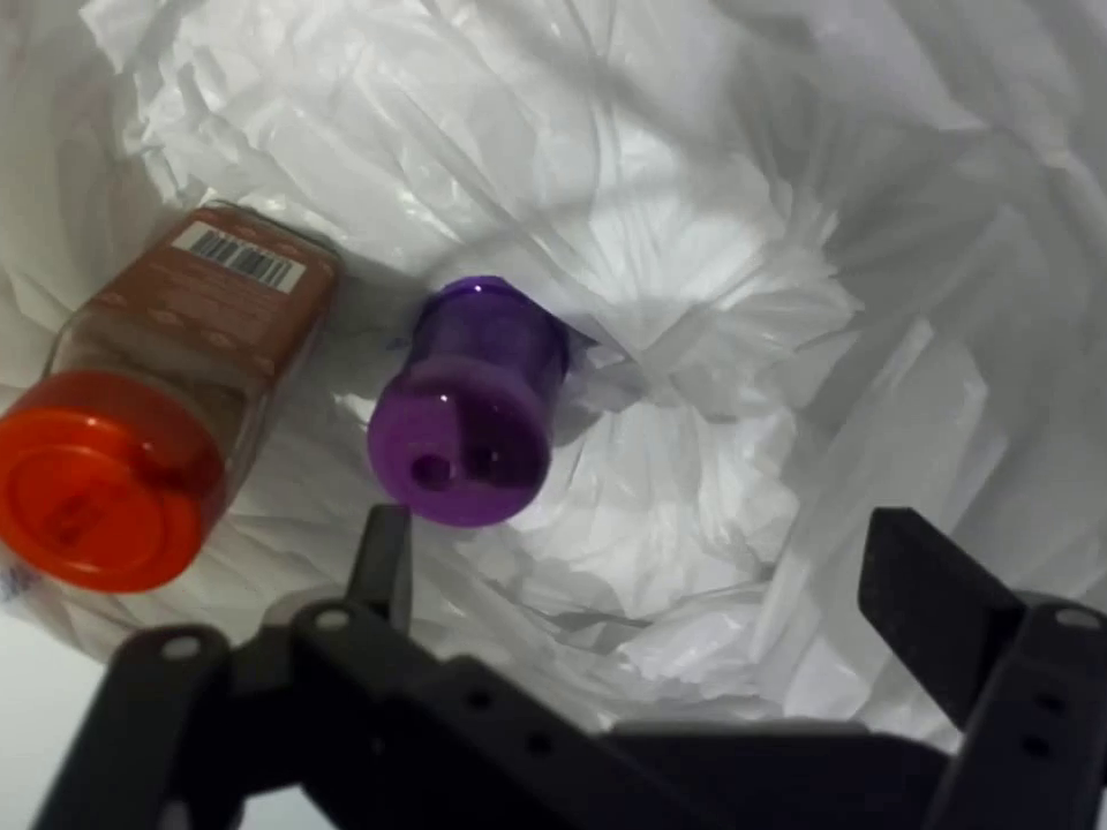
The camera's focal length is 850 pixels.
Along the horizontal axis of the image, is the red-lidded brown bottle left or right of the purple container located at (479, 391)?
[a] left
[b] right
[a] left

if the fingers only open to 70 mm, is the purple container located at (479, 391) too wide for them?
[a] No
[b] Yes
[a] No

